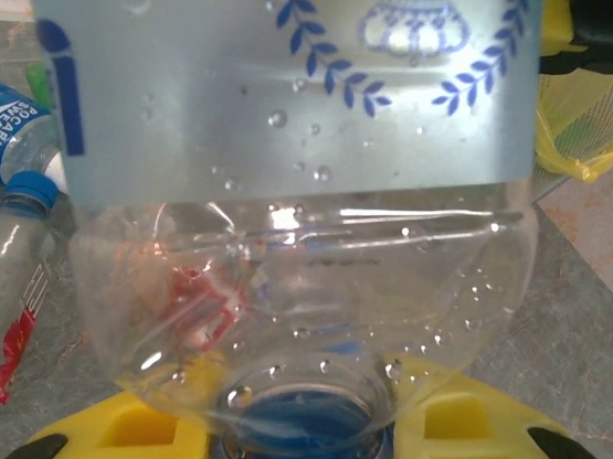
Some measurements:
> Camera-to-spot at 50,198 range (centimetres)? Leave out the unit.
29.4
> What's the length of the vector from the spot at 606,276 to the spot at 599,295 (centimetres)? Leave out the unit.
10.1
> Along the viewing direction, how far away is the spot at 599,295 (centimetres)? Leave out the unit.
52.1
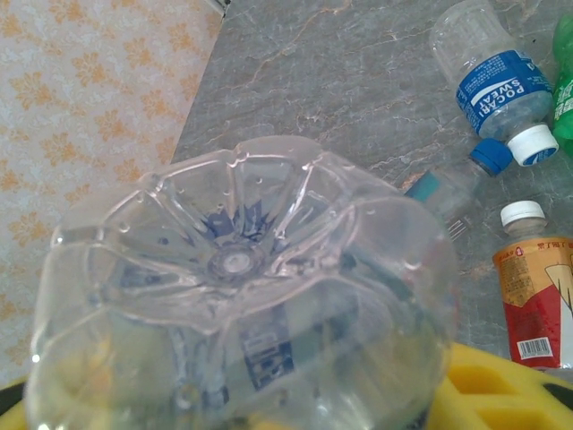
> Camera-to-spot at 73,99 range (centimetres)? Leave out the unit.
57.4
> What's the length of the vector from the spot at 48,194 to the spot at 88,150 (centimetres)? Leave out the unit.
9.7
> Along the viewing direction, how far away is the spot at 158,17 (centimetres)? Leave out the unit.
64.3
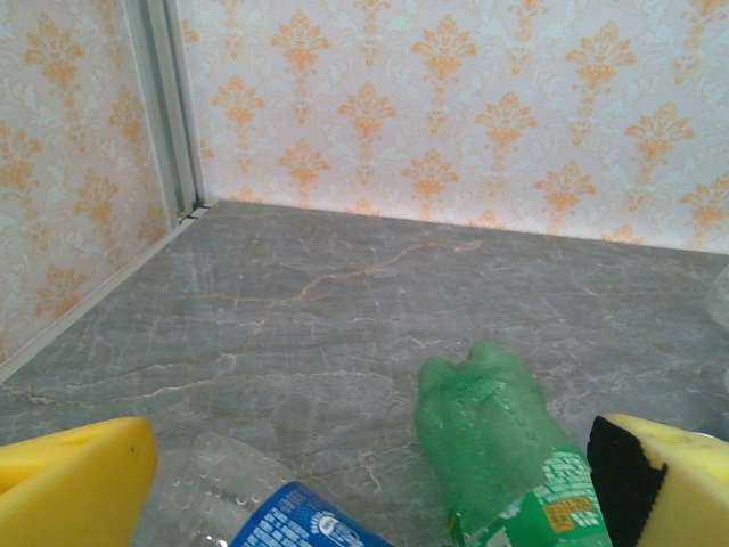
> Camera-to-spot at 247,458 range (centimetres)? Leave out the unit.
17.0
> What's the length of the vector from the spot at 93,70 to the spot at 363,211 (centimetres)? Leave out the unit.
29.4
> Along the viewing direction, how far away is the spot at 93,70 (centimetres)? Leave out the unit.
39.5
